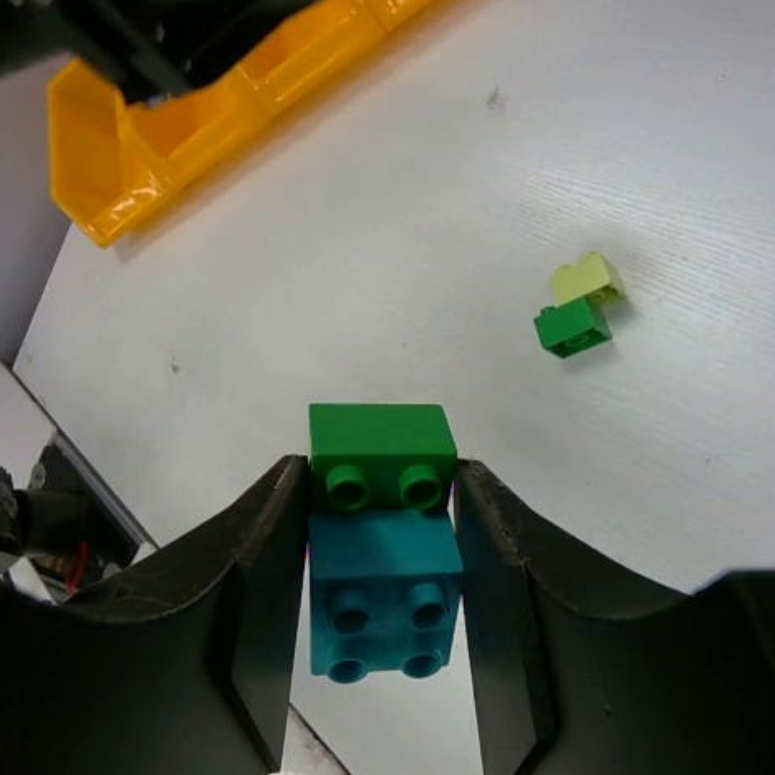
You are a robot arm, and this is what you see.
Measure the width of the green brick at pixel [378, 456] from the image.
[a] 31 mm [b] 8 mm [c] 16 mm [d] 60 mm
a
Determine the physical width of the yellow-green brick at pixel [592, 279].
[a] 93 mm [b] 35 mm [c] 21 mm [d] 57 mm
b
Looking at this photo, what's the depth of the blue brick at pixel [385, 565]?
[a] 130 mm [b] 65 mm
a
